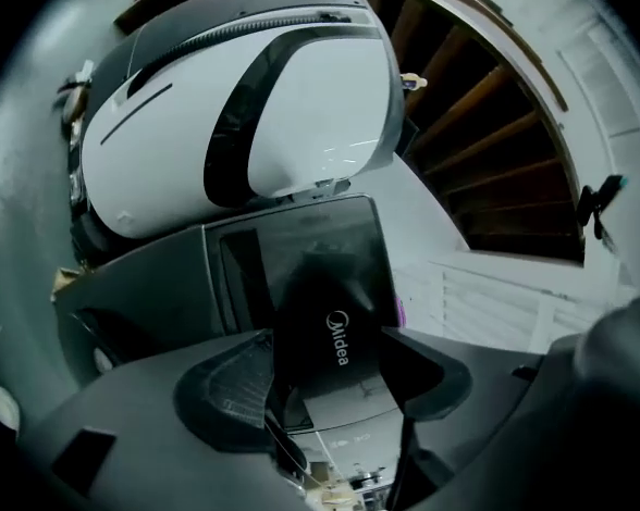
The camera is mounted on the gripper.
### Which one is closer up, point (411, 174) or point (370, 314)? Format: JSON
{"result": "point (370, 314)"}

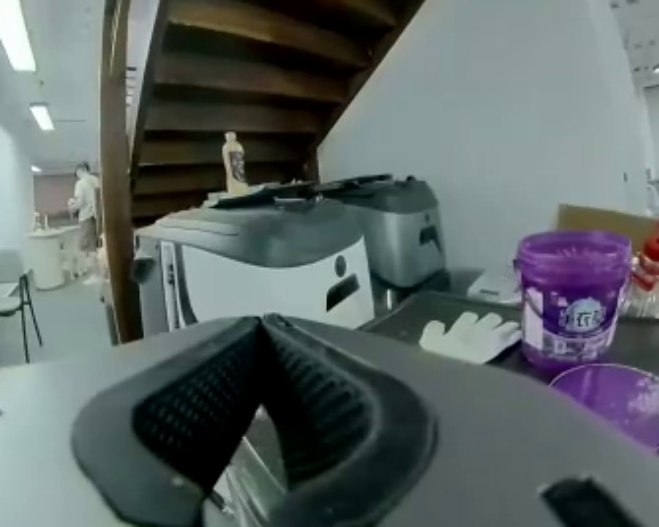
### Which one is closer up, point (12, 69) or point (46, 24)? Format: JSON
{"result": "point (46, 24)"}

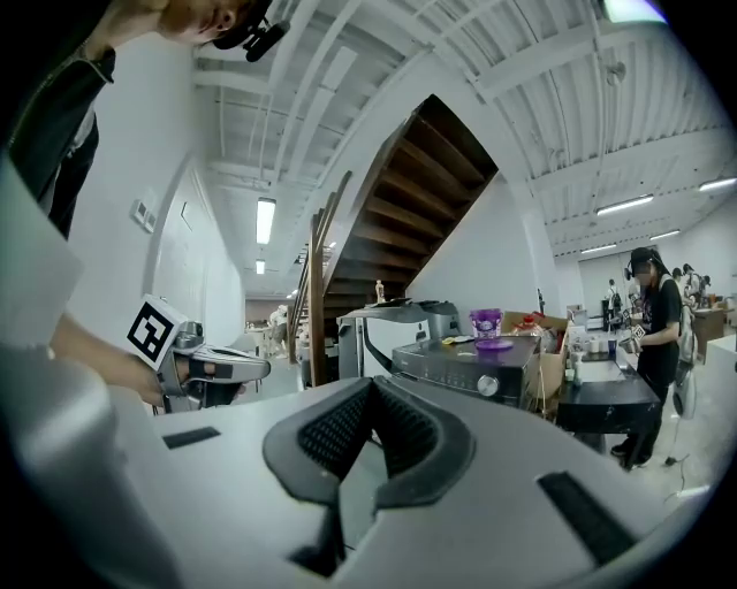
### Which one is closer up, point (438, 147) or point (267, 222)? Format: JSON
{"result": "point (438, 147)"}

